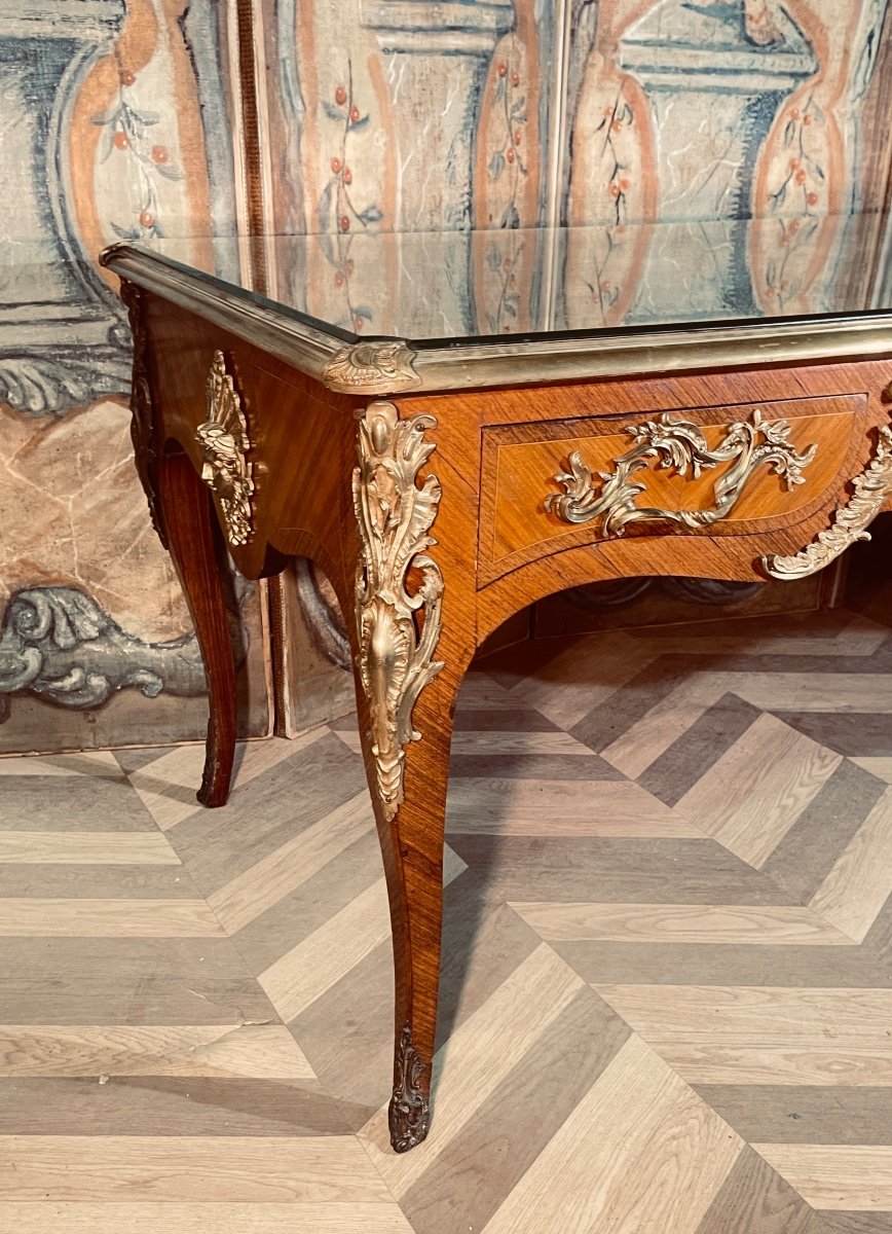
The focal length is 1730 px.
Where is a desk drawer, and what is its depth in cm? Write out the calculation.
Position in the image: (662, 475)
Edges: (484, 505), (861, 442)
Size in the image = √((861 − 484)² + (505 − 442)²) = 382 px
Physical size ≈ 38.5 cm
Distance = focal length × physical size / size in the image = 1730 × 38.5 / 382 = 174.4 cm
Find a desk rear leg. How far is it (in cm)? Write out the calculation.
Position in the image: (203, 610)
Edges: (179, 455), (223, 804)
Size in the image = √((223 − 179)² + (804 − 455)²) = 352 px
Physical size ≈ 48.6 cm
Distance = focal length × physical size / size in the image = 1730 × 48.6 / 352 = 238.9 cm
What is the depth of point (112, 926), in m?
2.253
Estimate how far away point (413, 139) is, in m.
2.492
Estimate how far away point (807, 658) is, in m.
3.087
